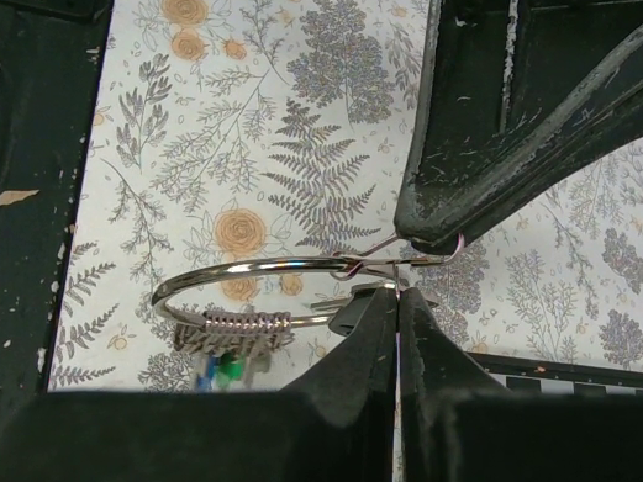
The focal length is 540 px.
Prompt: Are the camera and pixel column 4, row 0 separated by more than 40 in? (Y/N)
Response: N

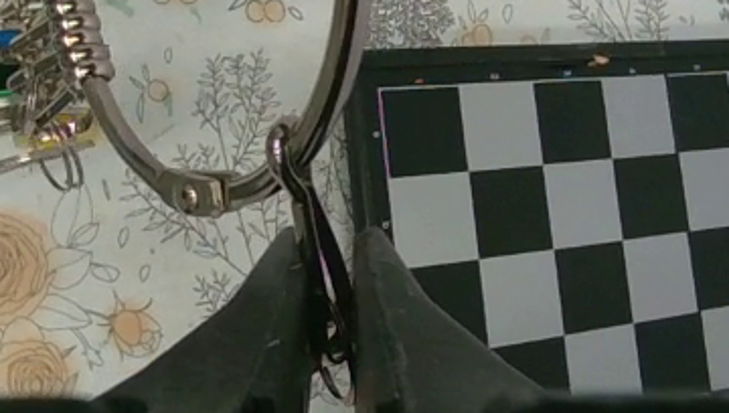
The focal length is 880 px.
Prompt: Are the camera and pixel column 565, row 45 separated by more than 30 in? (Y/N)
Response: N

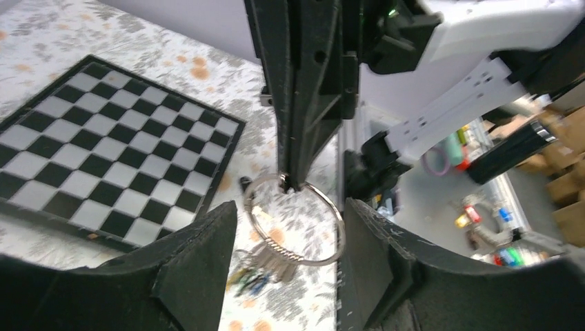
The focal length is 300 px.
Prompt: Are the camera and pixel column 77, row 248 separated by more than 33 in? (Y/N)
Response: N

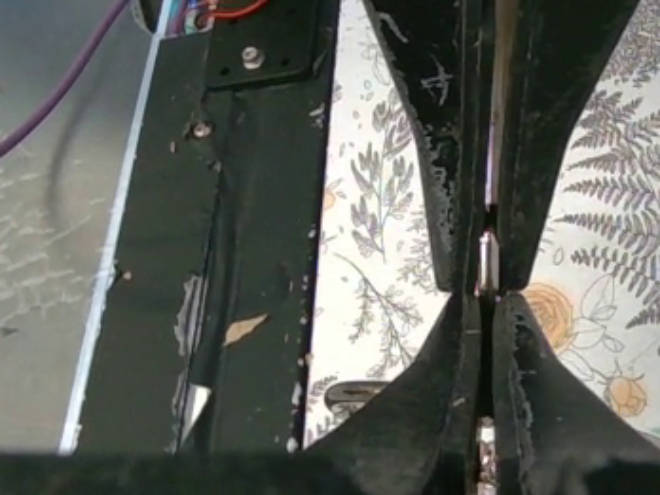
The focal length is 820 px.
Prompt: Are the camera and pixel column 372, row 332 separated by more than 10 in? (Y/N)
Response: Y

